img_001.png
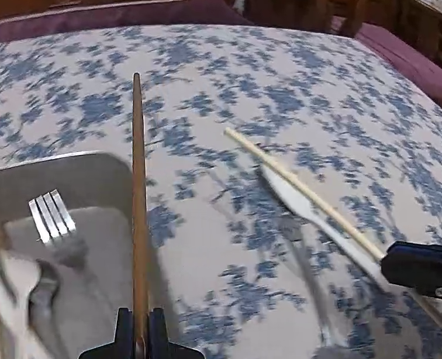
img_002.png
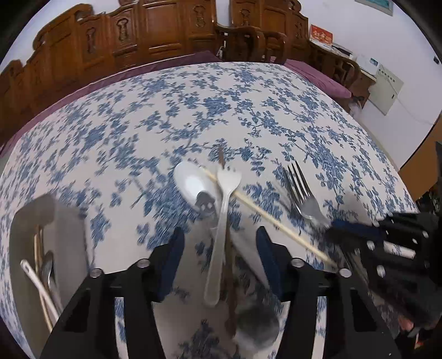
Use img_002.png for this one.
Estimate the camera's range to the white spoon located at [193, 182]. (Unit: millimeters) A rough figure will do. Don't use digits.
One hundred seventy-five millimetres
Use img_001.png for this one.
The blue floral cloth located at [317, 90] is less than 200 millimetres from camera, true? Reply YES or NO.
NO
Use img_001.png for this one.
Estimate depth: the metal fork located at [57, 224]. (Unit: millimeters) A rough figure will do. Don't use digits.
Two hundred forty-two millimetres
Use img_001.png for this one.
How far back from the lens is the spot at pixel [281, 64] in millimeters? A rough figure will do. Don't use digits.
Five hundred forty-eight millimetres
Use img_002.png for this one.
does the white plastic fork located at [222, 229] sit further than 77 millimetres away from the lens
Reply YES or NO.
YES
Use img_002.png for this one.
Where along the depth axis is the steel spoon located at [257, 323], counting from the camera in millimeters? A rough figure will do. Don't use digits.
One hundred fifteen millimetres
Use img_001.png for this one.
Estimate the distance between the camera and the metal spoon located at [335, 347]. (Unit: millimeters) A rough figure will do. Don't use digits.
Two hundred twenty-one millimetres
